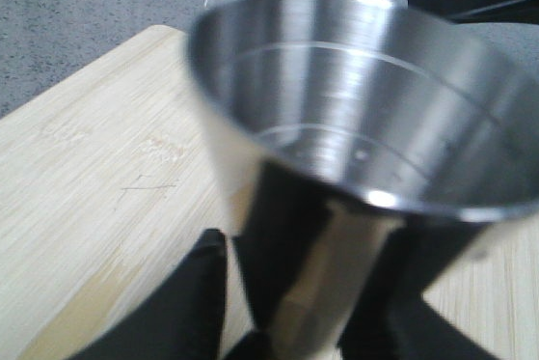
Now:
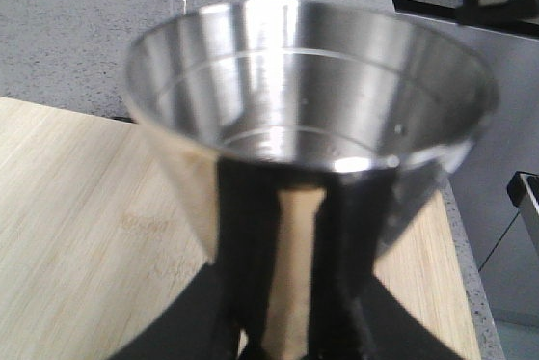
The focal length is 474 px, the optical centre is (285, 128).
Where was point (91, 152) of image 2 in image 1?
hidden
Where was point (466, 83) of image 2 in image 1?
moved
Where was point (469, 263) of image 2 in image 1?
out of view
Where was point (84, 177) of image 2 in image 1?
hidden
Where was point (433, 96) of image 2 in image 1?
moved
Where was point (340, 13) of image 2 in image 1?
moved
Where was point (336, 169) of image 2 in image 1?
moved
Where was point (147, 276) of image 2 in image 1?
hidden
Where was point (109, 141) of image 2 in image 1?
hidden
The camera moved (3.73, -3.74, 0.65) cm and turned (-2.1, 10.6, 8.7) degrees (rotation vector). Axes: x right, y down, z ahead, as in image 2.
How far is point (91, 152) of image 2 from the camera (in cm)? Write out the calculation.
In image 1: hidden, so can't triangulate
Depth ≈ 24.8 cm
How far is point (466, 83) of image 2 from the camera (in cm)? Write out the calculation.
In image 1: it moved, so can't triangulate
Depth ≈ 9.8 cm
